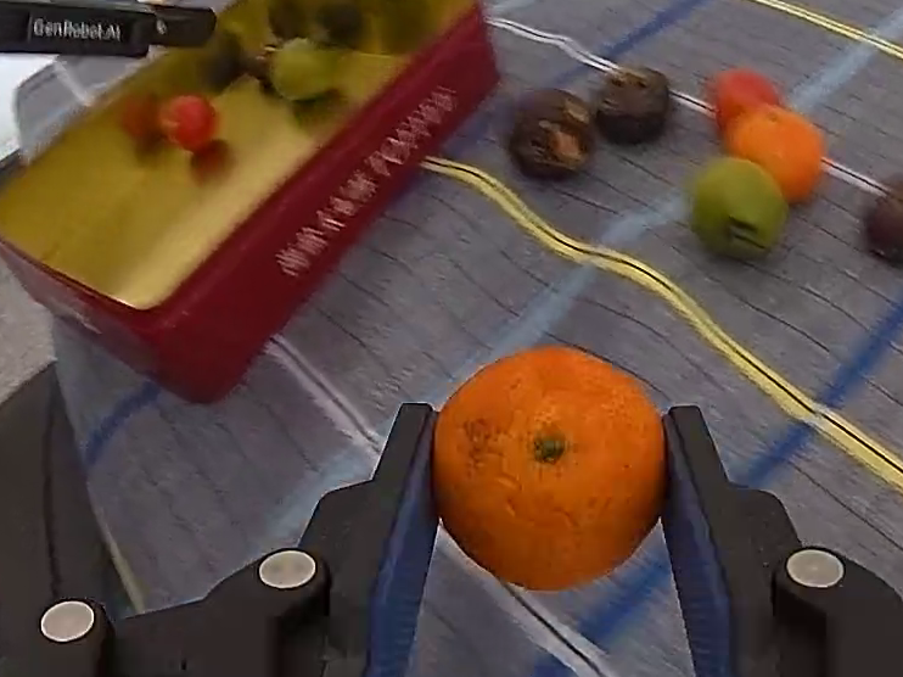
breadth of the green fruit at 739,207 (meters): 0.035
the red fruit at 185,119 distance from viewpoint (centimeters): 36.9
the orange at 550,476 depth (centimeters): 10.6
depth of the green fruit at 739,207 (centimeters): 25.5
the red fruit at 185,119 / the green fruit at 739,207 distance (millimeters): 291
